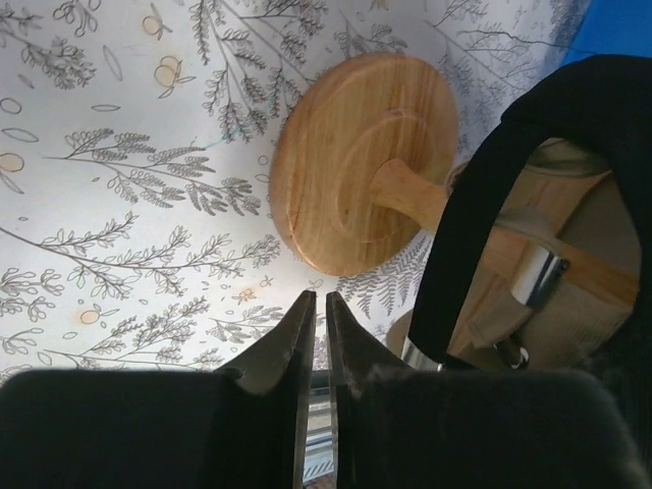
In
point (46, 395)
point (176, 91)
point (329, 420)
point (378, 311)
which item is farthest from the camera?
point (329, 420)

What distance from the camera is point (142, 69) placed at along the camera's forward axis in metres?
0.173

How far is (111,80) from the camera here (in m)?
0.168

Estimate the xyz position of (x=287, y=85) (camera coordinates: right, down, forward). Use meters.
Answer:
(-0.022, -0.091, 0.218)

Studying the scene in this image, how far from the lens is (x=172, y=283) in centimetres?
23.5

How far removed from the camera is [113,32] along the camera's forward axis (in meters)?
0.160

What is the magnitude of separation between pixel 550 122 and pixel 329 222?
15.0 centimetres

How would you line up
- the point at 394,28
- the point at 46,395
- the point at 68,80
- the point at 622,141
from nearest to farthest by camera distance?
the point at 46,395, the point at 622,141, the point at 68,80, the point at 394,28

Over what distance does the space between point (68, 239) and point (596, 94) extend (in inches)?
8.84

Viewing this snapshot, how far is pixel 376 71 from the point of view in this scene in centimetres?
22.0

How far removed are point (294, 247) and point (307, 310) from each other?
14.1 cm

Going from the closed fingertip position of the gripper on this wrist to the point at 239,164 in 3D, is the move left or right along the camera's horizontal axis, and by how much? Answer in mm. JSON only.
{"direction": "left", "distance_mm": 46}

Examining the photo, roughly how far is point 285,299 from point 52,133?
18.2cm

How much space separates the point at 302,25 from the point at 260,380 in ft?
0.642

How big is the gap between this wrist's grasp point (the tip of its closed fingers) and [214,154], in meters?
0.110

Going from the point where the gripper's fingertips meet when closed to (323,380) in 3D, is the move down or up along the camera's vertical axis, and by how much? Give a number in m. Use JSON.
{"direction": "down", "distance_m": 0.111}

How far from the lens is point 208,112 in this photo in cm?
19.9

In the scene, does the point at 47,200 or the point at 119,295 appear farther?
the point at 119,295

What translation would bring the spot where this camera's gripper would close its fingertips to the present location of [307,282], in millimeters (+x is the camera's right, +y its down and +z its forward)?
(-13, 6, 158)

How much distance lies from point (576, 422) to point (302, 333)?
0.076 meters

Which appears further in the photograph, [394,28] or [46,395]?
[394,28]

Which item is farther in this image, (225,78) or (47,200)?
(225,78)

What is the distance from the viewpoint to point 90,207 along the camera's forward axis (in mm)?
186

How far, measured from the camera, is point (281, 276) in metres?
0.287

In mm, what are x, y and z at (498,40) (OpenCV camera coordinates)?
(132, -163, 305)

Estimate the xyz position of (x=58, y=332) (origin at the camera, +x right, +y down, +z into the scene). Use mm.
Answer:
(-142, 43, 206)

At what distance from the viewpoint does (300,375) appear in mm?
87
